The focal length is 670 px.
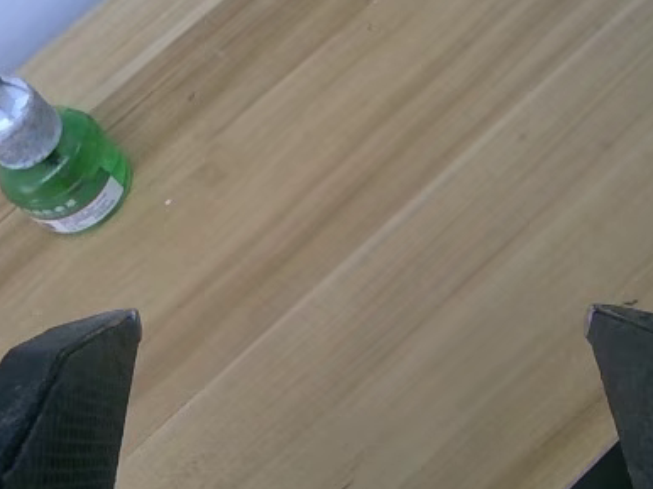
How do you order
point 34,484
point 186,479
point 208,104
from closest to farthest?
point 34,484 → point 186,479 → point 208,104

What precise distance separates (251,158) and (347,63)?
2.41 inches

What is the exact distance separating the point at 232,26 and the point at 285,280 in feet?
0.477

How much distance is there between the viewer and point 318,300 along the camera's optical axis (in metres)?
0.250

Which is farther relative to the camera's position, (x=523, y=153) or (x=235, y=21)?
(x=235, y=21)

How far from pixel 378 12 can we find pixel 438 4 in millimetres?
28

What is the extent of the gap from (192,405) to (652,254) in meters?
0.172

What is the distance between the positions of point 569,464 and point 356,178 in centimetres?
13.3

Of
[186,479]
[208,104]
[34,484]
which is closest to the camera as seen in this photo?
[34,484]

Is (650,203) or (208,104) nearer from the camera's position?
(650,203)

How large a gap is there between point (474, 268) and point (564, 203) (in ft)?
0.134

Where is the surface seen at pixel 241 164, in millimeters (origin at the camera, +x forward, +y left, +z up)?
(289, 38, 34)

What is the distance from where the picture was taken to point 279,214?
0.893 feet

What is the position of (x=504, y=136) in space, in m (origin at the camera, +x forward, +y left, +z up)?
(0.263, -0.069, 0.042)

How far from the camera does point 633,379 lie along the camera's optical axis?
0.296 ft

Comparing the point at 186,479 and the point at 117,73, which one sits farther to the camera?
the point at 117,73

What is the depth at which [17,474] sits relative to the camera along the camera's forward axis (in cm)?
6.0

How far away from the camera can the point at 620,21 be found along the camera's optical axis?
273mm

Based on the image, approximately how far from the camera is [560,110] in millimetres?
262

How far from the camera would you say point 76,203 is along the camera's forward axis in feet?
0.861

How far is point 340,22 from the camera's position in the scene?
1.024 feet

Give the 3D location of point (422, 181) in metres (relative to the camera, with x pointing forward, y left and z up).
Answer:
(0.263, -0.037, 0.024)

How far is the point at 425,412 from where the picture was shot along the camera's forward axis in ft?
0.729
